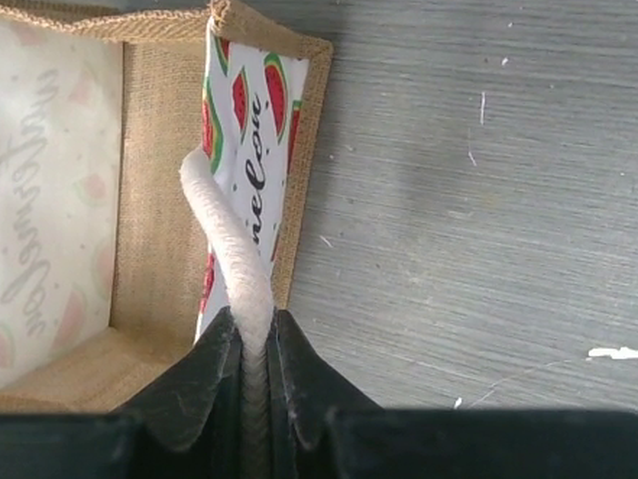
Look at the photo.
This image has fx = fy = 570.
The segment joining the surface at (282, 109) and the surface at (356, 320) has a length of 142 mm.
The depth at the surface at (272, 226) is 295 mm.
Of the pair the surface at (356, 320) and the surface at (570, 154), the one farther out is the surface at (356, 320).
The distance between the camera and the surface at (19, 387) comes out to 297 mm.
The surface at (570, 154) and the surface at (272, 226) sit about 157 mm from each other.
